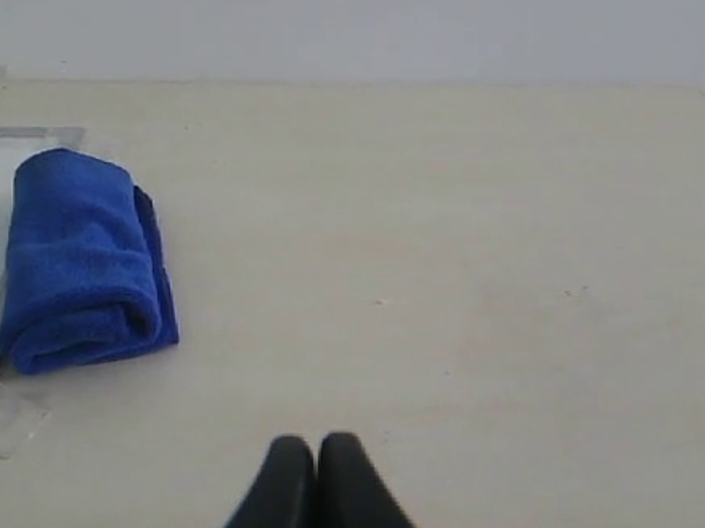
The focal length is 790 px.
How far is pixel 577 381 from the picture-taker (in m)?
0.391

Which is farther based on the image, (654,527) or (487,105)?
(487,105)

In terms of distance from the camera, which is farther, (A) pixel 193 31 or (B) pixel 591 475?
(A) pixel 193 31

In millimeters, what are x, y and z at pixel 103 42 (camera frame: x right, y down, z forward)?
(-197, -175, 627)

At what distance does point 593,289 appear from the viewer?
1.490 ft

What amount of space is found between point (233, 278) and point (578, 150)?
295 millimetres

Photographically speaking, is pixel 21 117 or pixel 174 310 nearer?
pixel 174 310

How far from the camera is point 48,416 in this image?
1.153 ft

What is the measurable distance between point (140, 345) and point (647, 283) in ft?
0.934

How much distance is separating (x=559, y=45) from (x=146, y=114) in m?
0.340

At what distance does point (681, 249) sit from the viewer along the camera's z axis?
49.4 cm

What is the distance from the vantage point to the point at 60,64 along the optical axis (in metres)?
0.635

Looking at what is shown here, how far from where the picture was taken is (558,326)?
1.395 ft

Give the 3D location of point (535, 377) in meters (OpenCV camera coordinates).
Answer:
(0.089, 0.056, 0.391)

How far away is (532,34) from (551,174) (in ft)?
0.512

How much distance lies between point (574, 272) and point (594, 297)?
0.026 m

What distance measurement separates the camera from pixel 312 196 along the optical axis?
1.708ft

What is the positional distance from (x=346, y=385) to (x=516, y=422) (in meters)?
0.080

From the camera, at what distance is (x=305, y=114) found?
623 millimetres

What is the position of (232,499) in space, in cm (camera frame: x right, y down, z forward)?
(-4.9, 9.6, 32.0)

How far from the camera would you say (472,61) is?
0.669 metres
